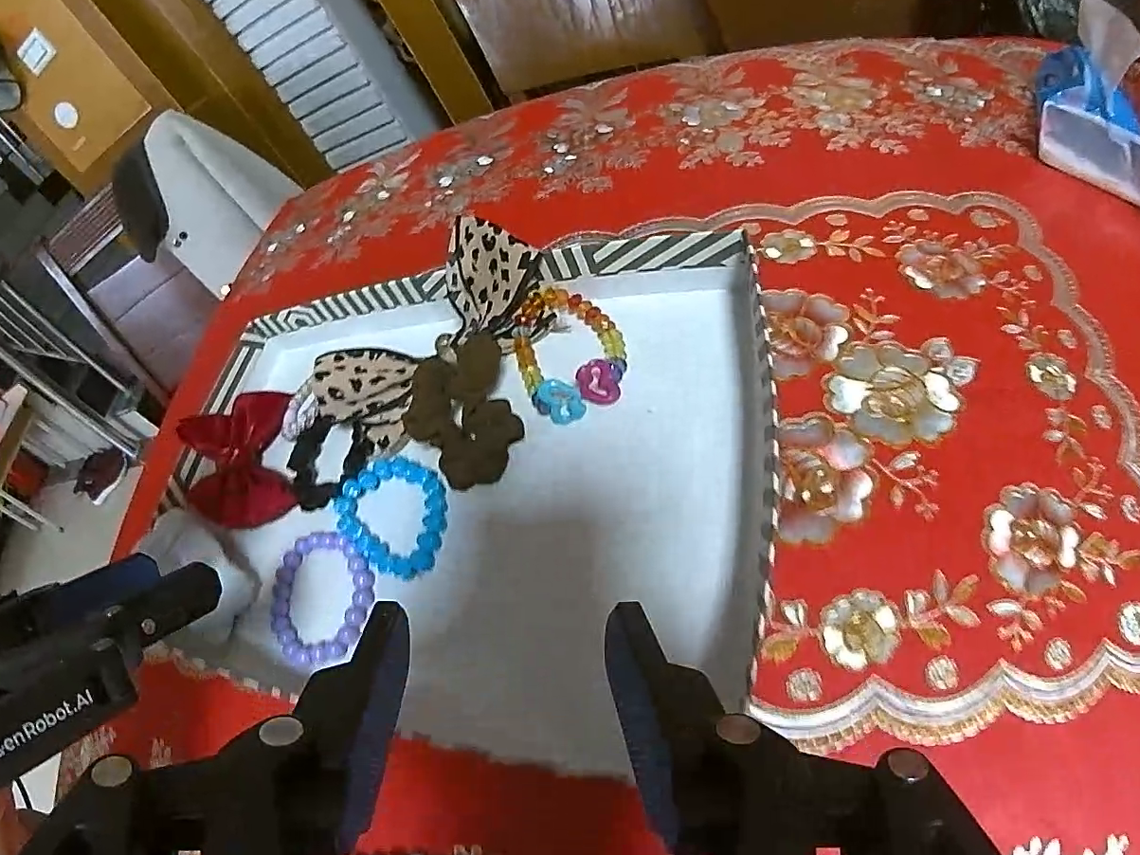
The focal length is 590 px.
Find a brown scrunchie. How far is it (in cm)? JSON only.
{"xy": [473, 445], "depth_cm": 25.7}
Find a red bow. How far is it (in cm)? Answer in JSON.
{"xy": [242, 493], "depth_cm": 30.8}
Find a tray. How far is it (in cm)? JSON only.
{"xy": [652, 501], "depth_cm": 22.5}
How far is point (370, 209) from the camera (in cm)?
47.5
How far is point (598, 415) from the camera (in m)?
0.256
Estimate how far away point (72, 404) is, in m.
1.787
